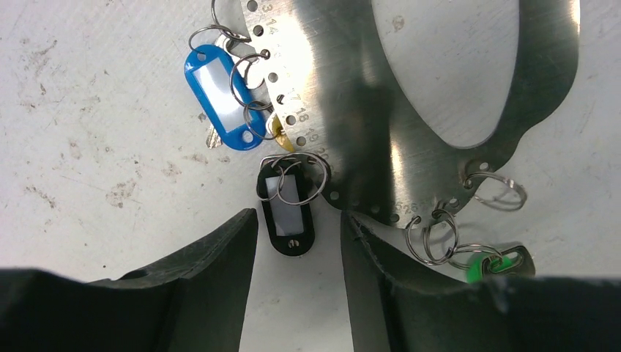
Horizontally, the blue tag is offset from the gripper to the left.
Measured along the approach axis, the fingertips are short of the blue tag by 4.3 centimeters.
